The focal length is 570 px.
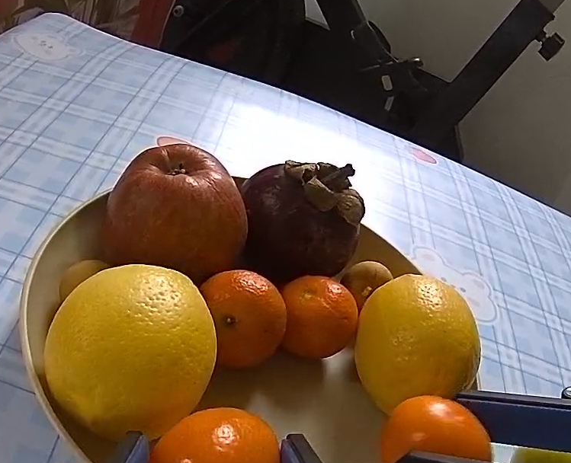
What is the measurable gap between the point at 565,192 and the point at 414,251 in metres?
1.090

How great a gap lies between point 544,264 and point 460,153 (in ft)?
2.419

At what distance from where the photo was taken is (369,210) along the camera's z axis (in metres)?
0.369

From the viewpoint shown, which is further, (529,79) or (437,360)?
(529,79)

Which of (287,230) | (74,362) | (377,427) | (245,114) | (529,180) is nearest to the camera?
(74,362)

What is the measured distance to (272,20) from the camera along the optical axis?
1112 millimetres

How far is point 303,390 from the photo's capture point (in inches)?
9.04

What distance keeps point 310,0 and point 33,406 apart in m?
1.087

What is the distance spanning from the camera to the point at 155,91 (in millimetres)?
405

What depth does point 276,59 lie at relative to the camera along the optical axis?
1153mm

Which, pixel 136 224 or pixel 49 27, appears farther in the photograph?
pixel 49 27

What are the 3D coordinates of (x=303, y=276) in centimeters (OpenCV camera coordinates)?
(0.8, 1.9, 24.2)

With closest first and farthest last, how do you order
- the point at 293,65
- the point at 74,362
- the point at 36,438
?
the point at 74,362 < the point at 36,438 < the point at 293,65

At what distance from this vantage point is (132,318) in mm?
162

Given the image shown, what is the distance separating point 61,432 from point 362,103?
1005 millimetres

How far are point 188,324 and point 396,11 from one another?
1.269 m

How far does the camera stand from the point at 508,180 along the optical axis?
4.348 ft

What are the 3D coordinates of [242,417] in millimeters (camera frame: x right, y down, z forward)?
(-11, 48, 140)

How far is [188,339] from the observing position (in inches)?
6.67

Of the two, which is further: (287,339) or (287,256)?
(287,256)

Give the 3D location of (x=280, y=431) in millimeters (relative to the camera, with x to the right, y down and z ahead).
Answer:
(-1, 76, 210)

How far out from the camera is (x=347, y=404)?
0.759ft

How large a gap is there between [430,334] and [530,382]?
129 mm
